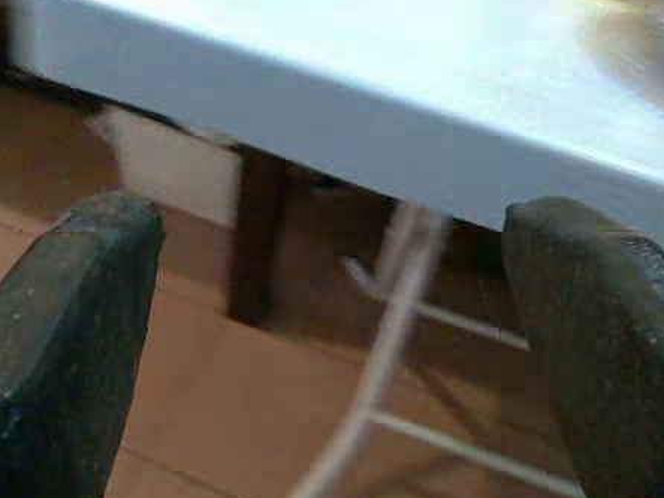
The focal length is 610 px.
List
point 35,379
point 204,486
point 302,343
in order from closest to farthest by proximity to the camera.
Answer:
point 35,379
point 204,486
point 302,343

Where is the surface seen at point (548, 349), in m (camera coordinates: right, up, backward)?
(0.030, -0.014, -0.088)

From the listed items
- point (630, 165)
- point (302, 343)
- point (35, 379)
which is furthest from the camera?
point (302, 343)

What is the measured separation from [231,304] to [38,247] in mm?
951

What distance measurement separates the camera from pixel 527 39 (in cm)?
26.4

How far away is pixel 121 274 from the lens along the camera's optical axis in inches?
3.02

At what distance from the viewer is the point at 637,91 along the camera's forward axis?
24.0 centimetres

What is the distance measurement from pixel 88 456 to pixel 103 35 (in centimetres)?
18.9

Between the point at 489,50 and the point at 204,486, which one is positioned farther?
the point at 204,486

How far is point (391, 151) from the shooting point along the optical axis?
214 mm

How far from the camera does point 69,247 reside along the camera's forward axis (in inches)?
2.83

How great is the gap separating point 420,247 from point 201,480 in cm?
43.9

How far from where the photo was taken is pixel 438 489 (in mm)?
888

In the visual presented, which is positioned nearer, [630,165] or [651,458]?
[651,458]

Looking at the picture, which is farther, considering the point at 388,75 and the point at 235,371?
the point at 235,371

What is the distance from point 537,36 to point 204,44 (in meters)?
0.15

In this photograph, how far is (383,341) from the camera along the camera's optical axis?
2.513 feet

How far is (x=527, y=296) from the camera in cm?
9.7

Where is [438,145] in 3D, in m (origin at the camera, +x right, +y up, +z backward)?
(0.036, 0.035, -0.207)

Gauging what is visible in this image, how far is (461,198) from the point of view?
0.21 metres

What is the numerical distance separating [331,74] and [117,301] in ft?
0.49

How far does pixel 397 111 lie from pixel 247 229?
69.4 cm

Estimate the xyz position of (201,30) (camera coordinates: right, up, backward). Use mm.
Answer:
(-47, 78, -211)
